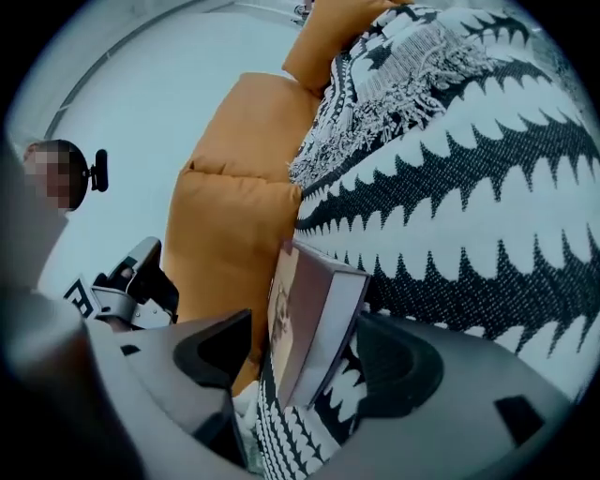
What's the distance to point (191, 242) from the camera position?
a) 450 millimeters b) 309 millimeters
b
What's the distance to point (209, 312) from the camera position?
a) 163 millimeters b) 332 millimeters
b
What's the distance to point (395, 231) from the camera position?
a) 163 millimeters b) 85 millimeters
b
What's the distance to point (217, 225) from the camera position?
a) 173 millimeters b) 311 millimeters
b
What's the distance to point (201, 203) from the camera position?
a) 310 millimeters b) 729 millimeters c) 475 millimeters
a
